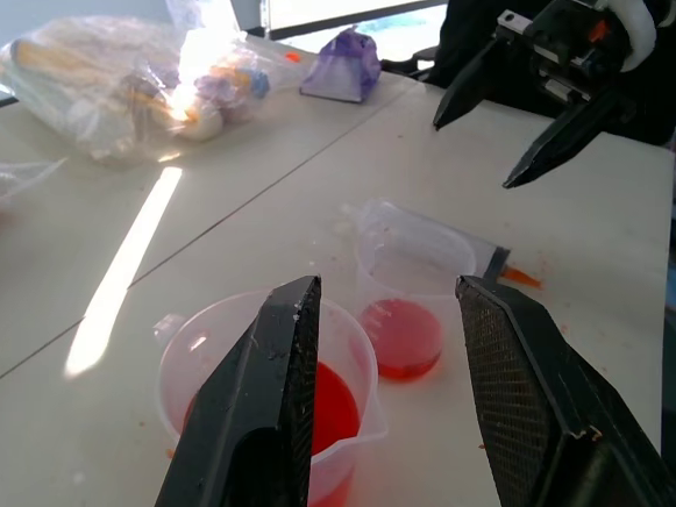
Pixel 200,275 sits 38.2 cm from the camera.
Pixel 28,88 sits 51.5 cm from the camera.
Pixel 389,249 sits 41.1 cm from the camera.
